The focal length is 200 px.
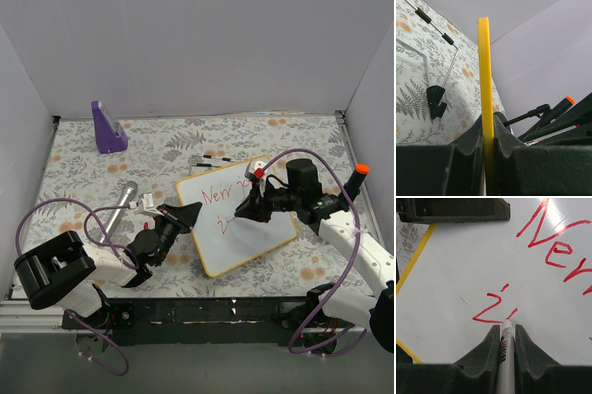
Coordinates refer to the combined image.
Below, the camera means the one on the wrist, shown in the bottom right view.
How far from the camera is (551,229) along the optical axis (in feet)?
0.56

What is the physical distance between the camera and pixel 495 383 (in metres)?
0.09

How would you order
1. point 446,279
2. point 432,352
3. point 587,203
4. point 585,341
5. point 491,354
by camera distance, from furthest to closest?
point 432,352 → point 446,279 → point 585,341 → point 587,203 → point 491,354

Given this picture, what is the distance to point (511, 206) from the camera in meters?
0.18

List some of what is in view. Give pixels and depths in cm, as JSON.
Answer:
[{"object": "red marker", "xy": [505, 350], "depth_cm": 11.0}]

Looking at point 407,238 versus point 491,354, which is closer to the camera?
point 491,354

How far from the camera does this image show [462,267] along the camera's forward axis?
0.20m

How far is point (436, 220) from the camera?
0.18 metres

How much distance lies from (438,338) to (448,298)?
1.93 inches

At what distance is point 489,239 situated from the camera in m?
0.19

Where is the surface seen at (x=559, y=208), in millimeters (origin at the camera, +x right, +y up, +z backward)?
(53, 71, -165)

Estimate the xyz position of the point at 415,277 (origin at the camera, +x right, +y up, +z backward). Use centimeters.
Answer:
(-8.3, 1.9, -22.4)

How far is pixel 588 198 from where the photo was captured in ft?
0.51

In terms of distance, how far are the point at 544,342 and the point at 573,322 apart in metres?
0.03

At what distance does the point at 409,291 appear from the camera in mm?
230

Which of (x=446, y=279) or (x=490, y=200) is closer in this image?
(x=490, y=200)

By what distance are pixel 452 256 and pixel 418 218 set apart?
43 mm

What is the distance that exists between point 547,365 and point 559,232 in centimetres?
12.5
